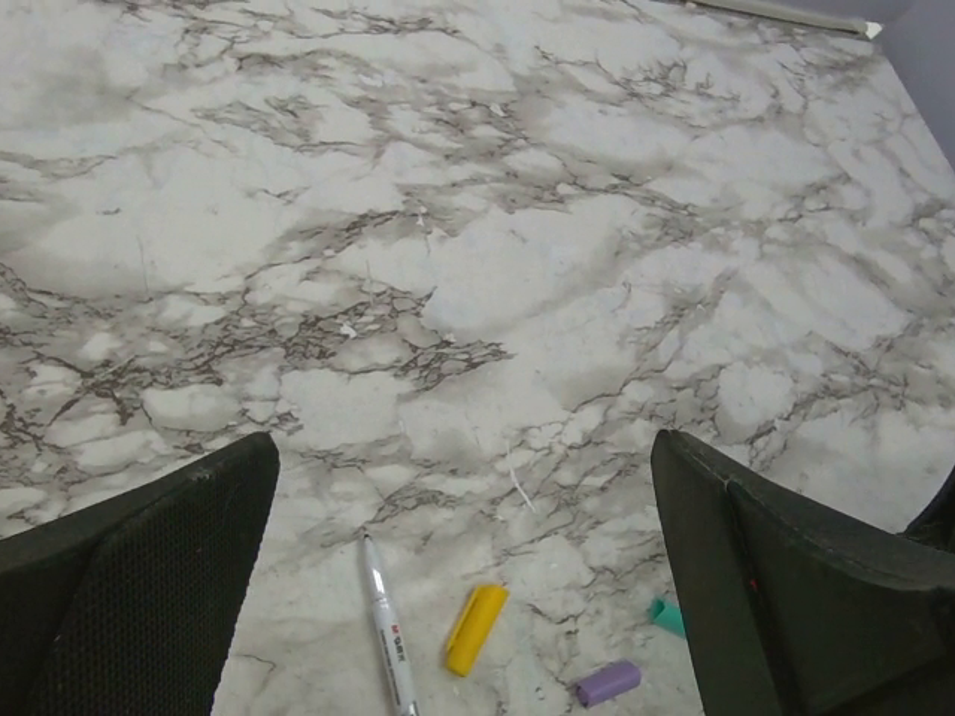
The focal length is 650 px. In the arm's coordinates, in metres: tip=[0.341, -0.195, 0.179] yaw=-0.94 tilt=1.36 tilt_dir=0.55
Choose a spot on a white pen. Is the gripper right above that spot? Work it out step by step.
White pen: at (381, 607)
Going straight down, the gripper lands at: (340, 565)
Error right in the image ≈ 0.019 m
Error up in the image ≈ -0.018 m
Image right, in the arm's axes = (cos(yaw), sin(yaw)) = (cos(-0.94), sin(-0.94)) = (0.590, -0.808)
Image up, in the arm's axes = (-sin(yaw), cos(yaw)) = (0.808, 0.590)
Move = error right * image right + error up * image up = 0.019 * (0.590, -0.808) + (-0.018) * (0.808, 0.590) = (-0.003, -0.026) m
Goal = tip + move = (0.341, -0.195) + (-0.003, -0.026) = (0.338, -0.221) m
Distance to move = sqrt((-0.003)^2 + (-0.026)^2) = 0.026 m
Lined up (within 0.02 m)? 0.026 >= 0.02, so no
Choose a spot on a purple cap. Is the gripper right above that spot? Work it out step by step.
Purple cap: at (618, 677)
Going straight down, the gripper lands at: (340, 565)
Error right in the image ≈ 0.134 m
Error up in the image ≈ -0.046 m
Image right, in the arm's axes = (cos(yaw), sin(yaw)) = (cos(-0.94), sin(-0.94)) = (0.590, -0.808)
Image up, in the arm's axes = (-sin(yaw), cos(yaw)) = (0.808, 0.590)
Move = error right * image right + error up * image up = 0.134 * (0.590, -0.808) + (-0.046) * (0.808, 0.590) = (0.042, -0.135) m
Goal = tip + move = (0.341, -0.195) + (0.042, -0.135) = (0.383, -0.330) m
Distance to move = sqrt(0.042^2 + (-0.135)^2) = 0.141 m
Lined up (within 0.02 m)? 0.141 >= 0.02, so no
